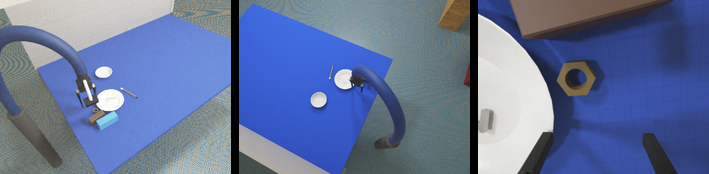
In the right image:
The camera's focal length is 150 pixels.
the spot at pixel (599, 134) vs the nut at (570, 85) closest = nut at (570, 85)
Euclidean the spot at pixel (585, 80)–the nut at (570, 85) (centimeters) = 1.5
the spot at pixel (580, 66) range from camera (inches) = 4.2
